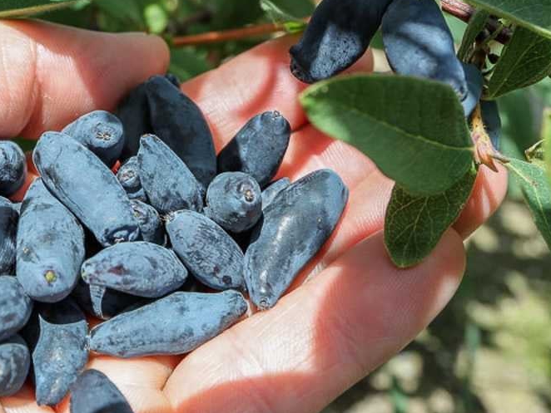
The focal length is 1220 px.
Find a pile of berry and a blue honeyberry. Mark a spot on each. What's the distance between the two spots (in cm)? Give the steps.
Pile of berry: pixel (128, 255), depth ≈ 20.4 cm
Blue honeyberry: pixel (167, 325), depth ≈ 20.5 cm
Difference across the image ≈ 1.4 cm
Depth difference = 20.5 − 20.4 = 0.1 cm
Total distance = √(difference across the image² + depth difference²) = √(1.4² + 0.1²) = 1.4 cm
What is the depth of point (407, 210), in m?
0.18
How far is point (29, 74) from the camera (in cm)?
22.4
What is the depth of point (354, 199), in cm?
22.9
